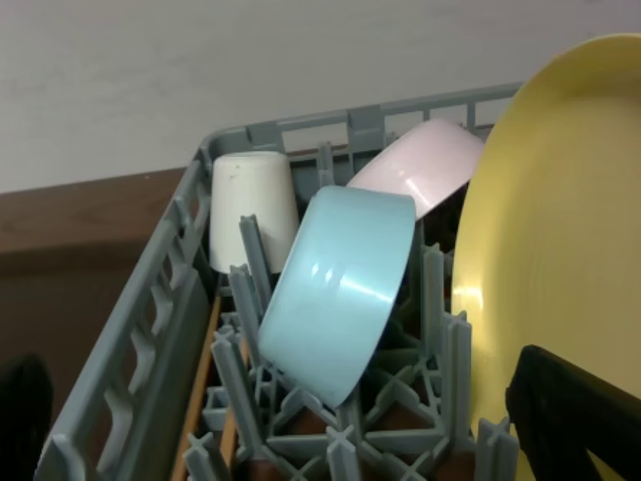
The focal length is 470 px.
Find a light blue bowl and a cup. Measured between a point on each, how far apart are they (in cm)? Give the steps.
Light blue bowl: pixel (326, 317), depth ≈ 20.5 cm
Cup: pixel (422, 169), depth ≈ 28.7 cm
Difference across the image ≈ 10.1 cm
Depth difference = 28.7 - 20.5 = 8.2 cm
Straight-line distance = sqrt(difference across the image^2 + depth difference^2) = sqrt(10.1^2 + 8.2^2) = 13.0 cm
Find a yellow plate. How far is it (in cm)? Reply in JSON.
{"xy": [595, 277], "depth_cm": 19.1}
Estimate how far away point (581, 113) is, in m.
0.199
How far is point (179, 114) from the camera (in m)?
0.608
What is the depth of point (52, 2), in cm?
55.4
